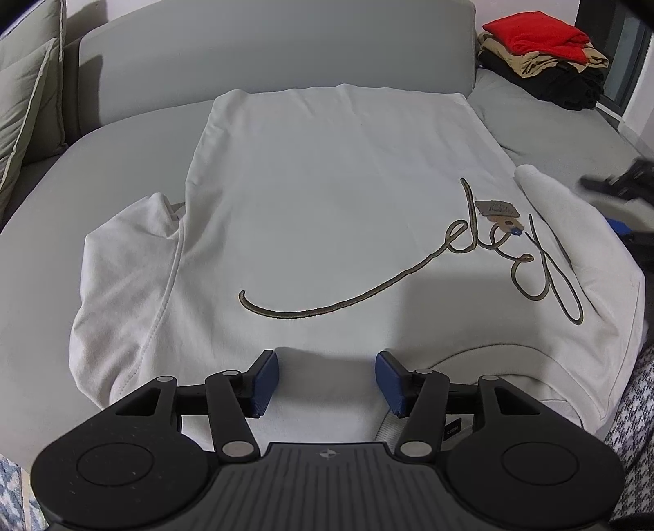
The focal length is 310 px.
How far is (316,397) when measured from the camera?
0.502 ft

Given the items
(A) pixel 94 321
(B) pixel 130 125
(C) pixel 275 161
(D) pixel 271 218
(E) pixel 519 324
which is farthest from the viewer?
(B) pixel 130 125

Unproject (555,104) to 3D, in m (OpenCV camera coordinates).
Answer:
(0.381, -0.313, 0.335)

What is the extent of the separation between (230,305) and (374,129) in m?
0.287

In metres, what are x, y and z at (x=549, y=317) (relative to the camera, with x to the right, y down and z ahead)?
(0.153, 0.020, 0.173)

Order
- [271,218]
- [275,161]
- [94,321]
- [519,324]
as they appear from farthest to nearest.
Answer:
[275,161]
[271,218]
[519,324]
[94,321]

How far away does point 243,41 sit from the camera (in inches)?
15.12

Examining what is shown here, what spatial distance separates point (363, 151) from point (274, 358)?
25.4 centimetres

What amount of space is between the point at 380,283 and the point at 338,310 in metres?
0.034

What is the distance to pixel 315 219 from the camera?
23.4 centimetres

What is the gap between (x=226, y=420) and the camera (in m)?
0.071

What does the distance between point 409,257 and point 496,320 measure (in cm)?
7.4

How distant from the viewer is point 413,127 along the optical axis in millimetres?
352

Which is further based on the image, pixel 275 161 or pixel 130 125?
pixel 130 125

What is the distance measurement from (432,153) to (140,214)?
30.6 centimetres

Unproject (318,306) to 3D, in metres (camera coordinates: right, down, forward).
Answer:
(-0.007, 0.011, 0.184)

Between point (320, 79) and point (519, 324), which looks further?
point (320, 79)

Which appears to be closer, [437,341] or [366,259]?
[437,341]

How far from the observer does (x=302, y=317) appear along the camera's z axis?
0.180 m

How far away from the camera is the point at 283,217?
23.4 centimetres

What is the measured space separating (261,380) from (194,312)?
0.277 ft

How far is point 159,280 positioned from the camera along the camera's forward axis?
0.579ft

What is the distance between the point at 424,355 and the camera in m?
0.163
